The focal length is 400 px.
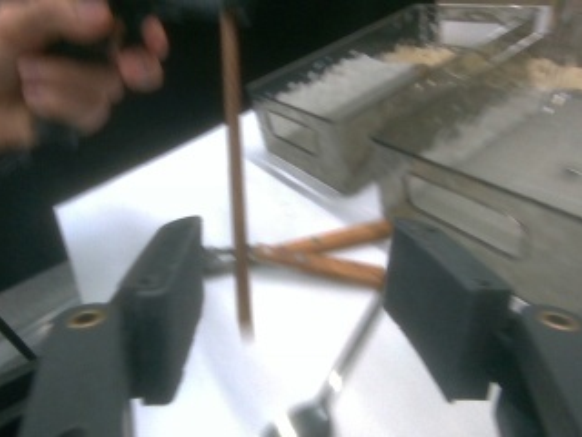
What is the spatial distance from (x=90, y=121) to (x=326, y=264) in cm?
18.5

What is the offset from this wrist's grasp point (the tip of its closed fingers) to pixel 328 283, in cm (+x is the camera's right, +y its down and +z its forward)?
(2.7, 3.9, 17.9)

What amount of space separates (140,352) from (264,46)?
1077mm

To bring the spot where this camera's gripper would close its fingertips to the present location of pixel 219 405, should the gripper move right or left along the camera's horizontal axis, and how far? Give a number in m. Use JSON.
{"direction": "left", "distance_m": 0.044}

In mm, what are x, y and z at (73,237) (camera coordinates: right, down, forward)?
(-236, 21, 410)

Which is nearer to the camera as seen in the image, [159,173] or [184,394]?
[184,394]

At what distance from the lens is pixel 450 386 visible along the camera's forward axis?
78 mm

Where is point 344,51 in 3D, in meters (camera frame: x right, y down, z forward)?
(0.062, -0.196, 0.470)

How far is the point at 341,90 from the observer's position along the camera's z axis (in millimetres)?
493

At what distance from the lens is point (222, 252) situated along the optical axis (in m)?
0.329

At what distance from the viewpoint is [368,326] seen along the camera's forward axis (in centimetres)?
25.8

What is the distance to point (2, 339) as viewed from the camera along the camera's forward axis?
48.03 inches

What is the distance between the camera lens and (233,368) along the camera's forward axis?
0.253 metres

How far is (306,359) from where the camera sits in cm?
24.9

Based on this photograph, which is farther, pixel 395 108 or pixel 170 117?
pixel 170 117

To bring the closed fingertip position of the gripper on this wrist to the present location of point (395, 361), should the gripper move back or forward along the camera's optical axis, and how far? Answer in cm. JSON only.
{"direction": "forward", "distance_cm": 12.4}

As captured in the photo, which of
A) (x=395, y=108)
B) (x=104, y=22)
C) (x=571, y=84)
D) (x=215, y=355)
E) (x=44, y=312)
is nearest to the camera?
(x=104, y=22)

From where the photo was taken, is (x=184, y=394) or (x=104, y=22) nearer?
(x=104, y=22)

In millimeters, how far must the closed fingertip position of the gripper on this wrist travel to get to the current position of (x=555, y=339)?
64

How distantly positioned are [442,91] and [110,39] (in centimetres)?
23.7

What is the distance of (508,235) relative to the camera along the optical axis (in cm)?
22.8

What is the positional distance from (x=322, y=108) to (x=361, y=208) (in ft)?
0.625

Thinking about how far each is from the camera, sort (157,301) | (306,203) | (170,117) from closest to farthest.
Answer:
1. (157,301)
2. (306,203)
3. (170,117)

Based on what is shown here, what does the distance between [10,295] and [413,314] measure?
5.352 feet

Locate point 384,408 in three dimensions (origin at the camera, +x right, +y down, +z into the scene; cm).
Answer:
(5.0, 10.3, 21.7)

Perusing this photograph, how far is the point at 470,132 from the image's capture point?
354mm

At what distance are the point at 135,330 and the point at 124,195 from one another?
426mm
